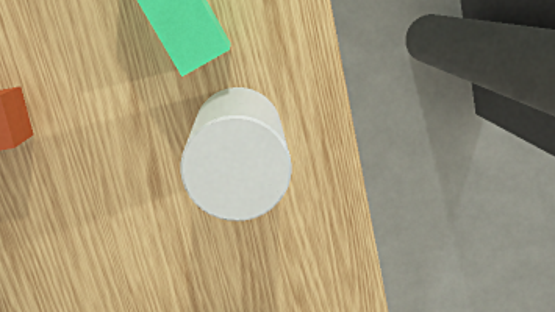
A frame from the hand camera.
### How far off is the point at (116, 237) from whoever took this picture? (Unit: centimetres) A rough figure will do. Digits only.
30

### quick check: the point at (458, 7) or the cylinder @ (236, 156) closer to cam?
cylinder @ (236, 156)

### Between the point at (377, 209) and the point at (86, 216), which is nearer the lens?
point at (86, 216)

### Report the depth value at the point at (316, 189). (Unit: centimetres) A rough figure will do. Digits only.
29

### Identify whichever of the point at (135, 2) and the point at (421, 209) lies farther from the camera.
point at (421, 209)

